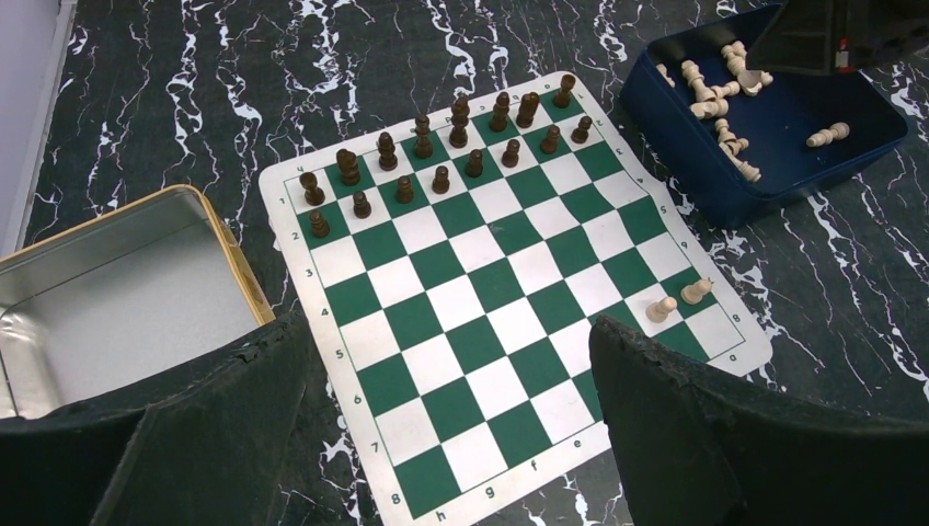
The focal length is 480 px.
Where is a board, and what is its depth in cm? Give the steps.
Location: (459, 285)
Edge pixels: (324, 362), (685, 226)
Size in the image = √((685 - 324)² + (362 - 226)²) = 386 px
Actual size ≈ 33.1 cm
Depth = focal length · actual size / size in the image = 480 · 33.1 / 386 = 41.2 cm
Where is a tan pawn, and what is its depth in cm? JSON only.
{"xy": [663, 307], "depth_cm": 37.2}
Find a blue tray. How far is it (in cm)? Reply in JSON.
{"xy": [804, 103], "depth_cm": 48.8}
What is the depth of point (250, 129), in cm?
44.2
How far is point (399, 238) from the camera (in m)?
0.404
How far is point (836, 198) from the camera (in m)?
0.448
